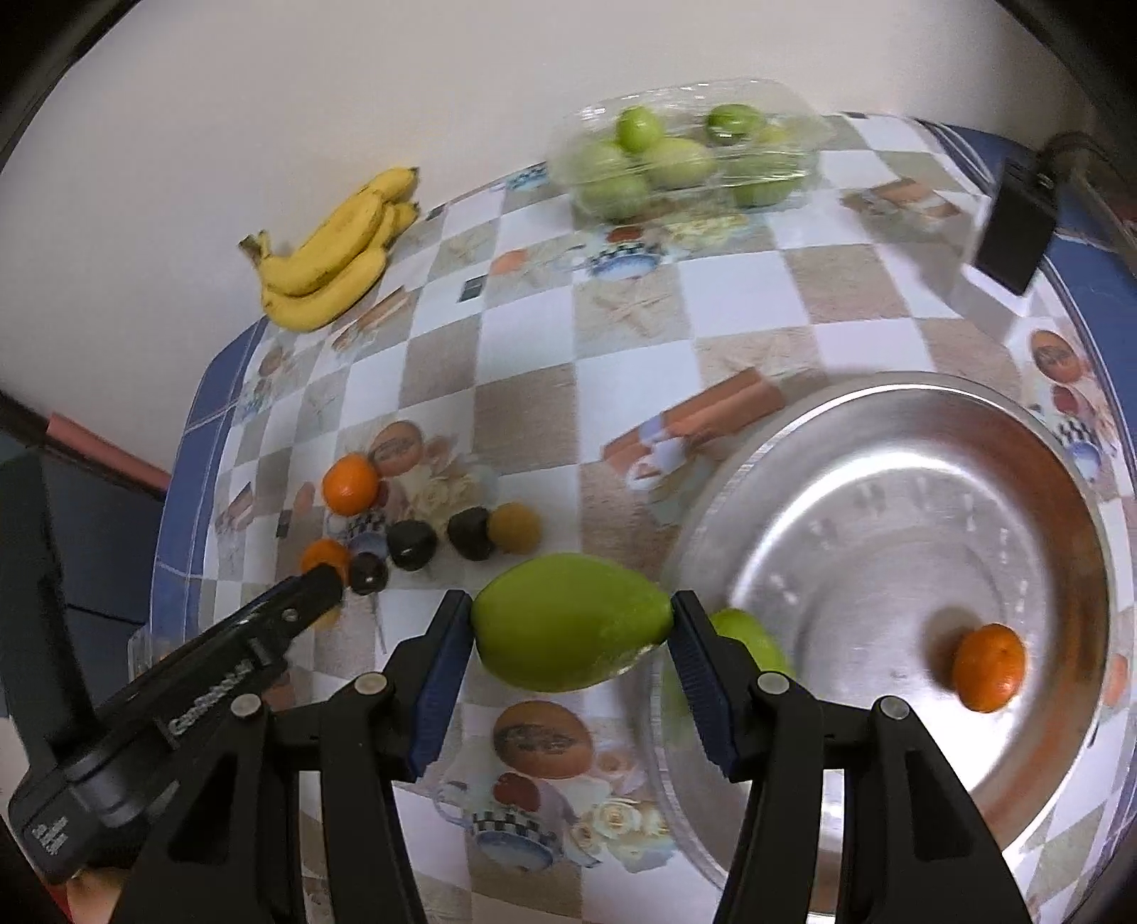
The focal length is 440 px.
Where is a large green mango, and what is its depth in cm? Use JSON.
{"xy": [573, 620], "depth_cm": 10.0}
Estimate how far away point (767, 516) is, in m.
0.17
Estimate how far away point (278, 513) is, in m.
0.32
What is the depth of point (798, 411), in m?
0.15
